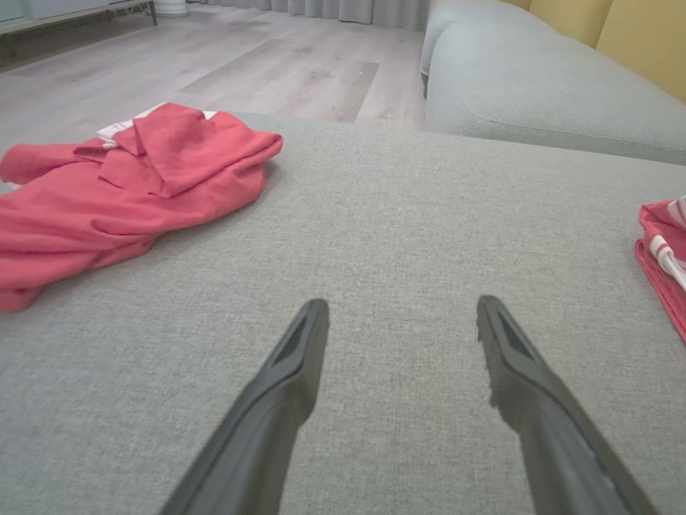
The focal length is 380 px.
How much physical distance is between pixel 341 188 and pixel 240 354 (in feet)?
0.54

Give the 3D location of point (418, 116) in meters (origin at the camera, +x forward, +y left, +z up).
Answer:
(1.620, -0.320, 0.598)

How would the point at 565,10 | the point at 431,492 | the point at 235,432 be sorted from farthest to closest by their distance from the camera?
the point at 565,10 → the point at 431,492 → the point at 235,432

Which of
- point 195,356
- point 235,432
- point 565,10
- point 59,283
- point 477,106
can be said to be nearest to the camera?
point 235,432

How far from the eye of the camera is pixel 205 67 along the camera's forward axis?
6.516 feet

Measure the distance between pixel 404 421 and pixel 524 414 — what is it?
10.8 cm

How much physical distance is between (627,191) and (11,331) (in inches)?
18.18

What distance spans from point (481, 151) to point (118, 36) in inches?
108.76

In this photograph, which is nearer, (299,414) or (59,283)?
(299,414)

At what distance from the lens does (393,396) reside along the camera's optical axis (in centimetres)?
17.9

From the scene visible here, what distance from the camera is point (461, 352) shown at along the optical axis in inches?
7.66

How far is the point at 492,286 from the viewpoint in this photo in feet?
0.74

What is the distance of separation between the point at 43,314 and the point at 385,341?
0.609ft

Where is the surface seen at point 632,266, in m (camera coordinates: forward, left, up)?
(0.239, -0.201, -0.006)

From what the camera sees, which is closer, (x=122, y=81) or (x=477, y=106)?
(x=477, y=106)

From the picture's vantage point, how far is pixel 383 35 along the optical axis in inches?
120.60

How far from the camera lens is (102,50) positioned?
7.058 feet

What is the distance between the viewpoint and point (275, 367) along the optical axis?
0.08 m

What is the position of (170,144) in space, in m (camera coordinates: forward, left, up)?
(0.273, 0.113, 0.075)

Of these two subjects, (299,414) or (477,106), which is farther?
(477,106)

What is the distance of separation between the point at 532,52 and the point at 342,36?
2326 mm

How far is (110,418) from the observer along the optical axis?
180 millimetres

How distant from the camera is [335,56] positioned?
2.38 meters
